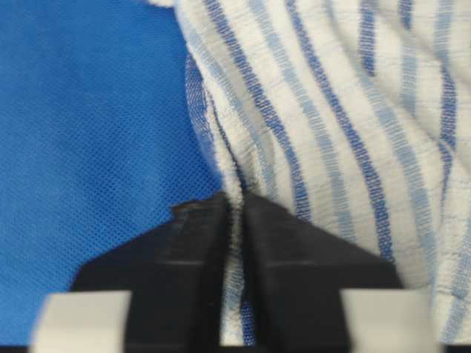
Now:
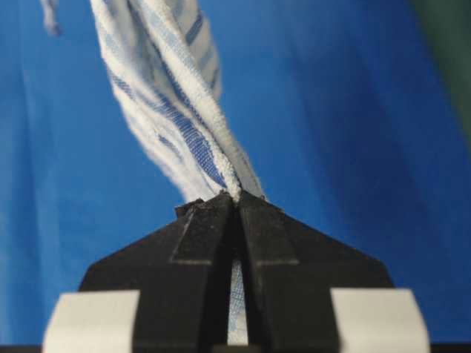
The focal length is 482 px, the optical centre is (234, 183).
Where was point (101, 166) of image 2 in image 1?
out of view
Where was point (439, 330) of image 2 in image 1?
out of view
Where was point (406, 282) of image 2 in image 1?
out of view
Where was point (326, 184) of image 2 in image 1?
out of view
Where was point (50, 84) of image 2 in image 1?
out of view
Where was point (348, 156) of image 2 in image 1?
out of view
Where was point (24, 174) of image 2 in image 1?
out of view
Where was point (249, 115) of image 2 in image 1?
out of view
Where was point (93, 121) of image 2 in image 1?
out of view
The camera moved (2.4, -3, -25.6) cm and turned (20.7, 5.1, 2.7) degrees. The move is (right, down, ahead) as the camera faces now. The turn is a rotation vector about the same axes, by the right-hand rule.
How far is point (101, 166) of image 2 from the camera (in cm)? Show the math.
Match in image 1: out of view, so can't triangulate
Estimated depth ≈ 44.7 cm
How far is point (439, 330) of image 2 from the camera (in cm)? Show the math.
Match in image 1: out of view, so can't triangulate
Estimated depth ≈ 41.0 cm
